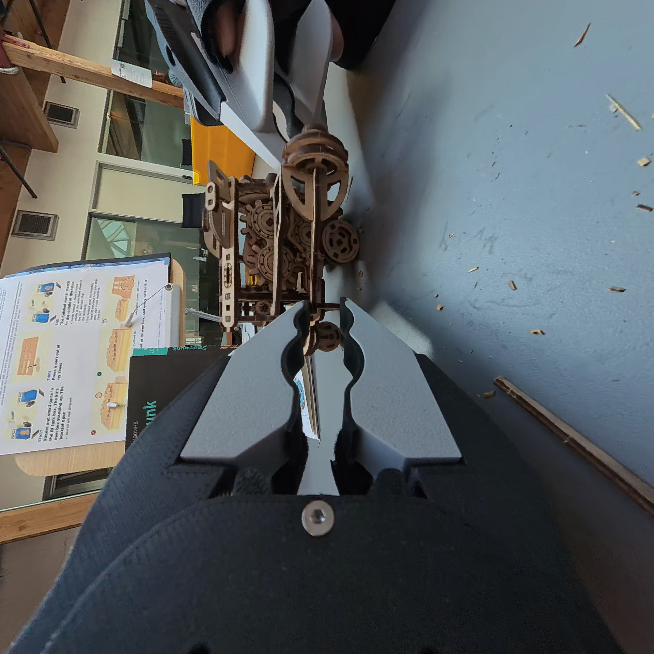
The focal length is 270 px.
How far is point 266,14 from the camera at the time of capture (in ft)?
0.37

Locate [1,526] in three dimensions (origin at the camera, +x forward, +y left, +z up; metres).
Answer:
(1.837, 2.179, -1.333)

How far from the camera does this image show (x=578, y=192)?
0.07 metres

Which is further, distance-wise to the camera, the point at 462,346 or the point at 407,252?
the point at 407,252

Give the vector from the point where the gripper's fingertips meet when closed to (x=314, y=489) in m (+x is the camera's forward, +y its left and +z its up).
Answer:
(0.091, 0.011, -0.159)

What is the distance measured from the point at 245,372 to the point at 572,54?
12.7cm

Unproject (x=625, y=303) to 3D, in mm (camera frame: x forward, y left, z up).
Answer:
(64, -69, 5)

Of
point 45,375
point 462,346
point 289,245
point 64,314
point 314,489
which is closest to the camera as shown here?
point 462,346

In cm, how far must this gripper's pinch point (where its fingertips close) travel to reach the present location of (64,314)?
52.1

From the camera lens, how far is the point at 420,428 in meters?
0.07

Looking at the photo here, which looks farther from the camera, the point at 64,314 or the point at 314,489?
the point at 64,314

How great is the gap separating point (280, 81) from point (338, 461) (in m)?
0.25

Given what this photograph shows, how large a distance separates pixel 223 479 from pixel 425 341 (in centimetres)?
9.4

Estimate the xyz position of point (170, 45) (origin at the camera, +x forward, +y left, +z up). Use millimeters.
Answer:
(144, 82, 148)

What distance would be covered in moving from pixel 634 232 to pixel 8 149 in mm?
6401

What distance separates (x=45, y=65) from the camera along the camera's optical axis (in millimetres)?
3232

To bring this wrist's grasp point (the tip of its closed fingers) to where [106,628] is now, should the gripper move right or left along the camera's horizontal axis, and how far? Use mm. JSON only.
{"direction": "left", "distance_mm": 31}

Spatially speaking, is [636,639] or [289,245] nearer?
[636,639]

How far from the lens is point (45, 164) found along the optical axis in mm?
4011

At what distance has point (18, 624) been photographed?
2.86 m

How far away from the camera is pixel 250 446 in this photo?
6.6 centimetres

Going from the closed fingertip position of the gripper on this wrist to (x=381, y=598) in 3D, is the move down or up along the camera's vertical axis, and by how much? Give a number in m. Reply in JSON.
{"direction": "down", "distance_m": 0.055}

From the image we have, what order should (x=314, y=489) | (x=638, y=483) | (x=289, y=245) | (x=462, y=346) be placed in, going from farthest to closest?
(x=314, y=489)
(x=289, y=245)
(x=462, y=346)
(x=638, y=483)

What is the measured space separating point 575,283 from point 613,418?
3.4 centimetres

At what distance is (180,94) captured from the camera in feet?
11.90

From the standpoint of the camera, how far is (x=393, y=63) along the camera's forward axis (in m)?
0.14
